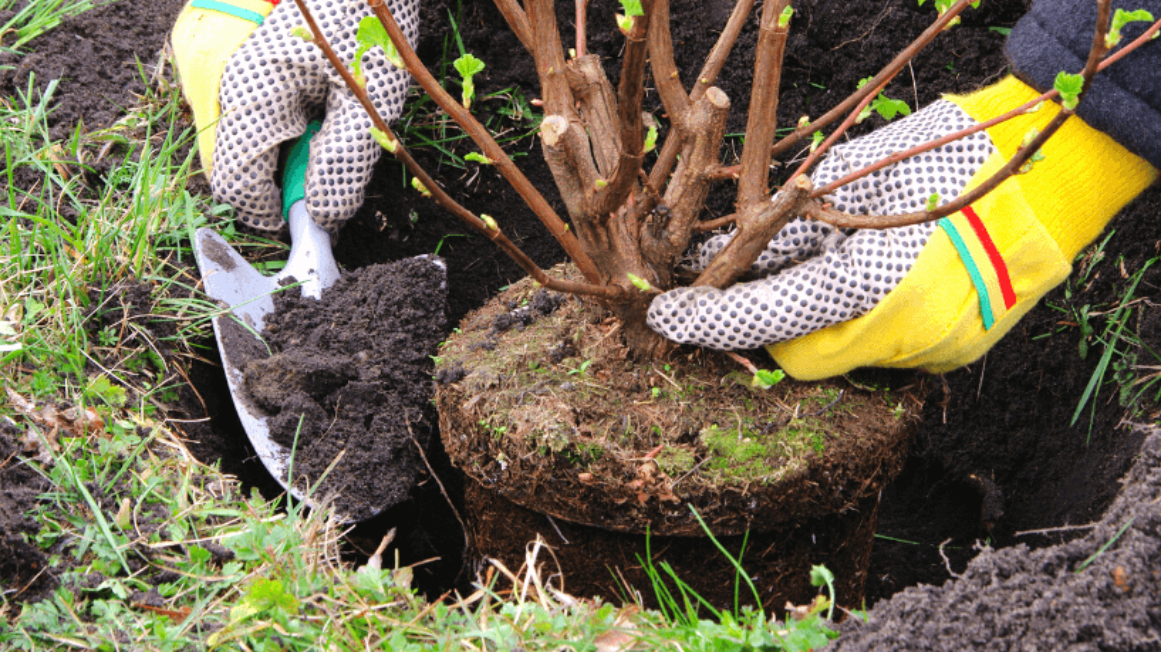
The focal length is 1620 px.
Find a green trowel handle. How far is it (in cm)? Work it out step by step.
Location: (297, 168)
Opposite edges: (282, 215), (314, 120)
Size in pixels = √((314 - 282)² + (215 - 120)²) = 100 px
True size ≈ 5.0 cm
Distance = focal length · true size / size in pixels = 1620 · 5.0 / 100 = 81.0 cm
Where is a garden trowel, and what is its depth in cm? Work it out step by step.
Location: (260, 301)
Opposite edges: (272, 475), (309, 125)
Size in pixels = √((309 - 272)² + (475 - 125)²) = 352 px
True size ≈ 17.0 cm
Distance = focal length · true size / size in pixels = 1620 · 17.0 / 352 = 78.2 cm
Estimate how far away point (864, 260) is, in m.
0.670
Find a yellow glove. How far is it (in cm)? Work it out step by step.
Location: (924, 260)
Opposite edges: (681, 341), (1129, 154)
Size in pixels = √((1129 - 681)² + (341 - 154)²) = 485 px
True size ≈ 20.5 cm
Distance = focal length · true size / size in pixels = 1620 · 20.5 / 485 = 68.5 cm
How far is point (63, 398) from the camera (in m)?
0.708
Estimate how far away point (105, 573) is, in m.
0.640
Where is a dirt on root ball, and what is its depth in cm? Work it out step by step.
Location: (657, 442)
Opposite edges: (439, 404), (883, 485)
Size in pixels = √((883 - 439)² + (485 - 404)²) = 451 px
True size ≈ 18.9 cm
Distance = focal length · true size / size in pixels = 1620 · 18.9 / 451 = 67.9 cm
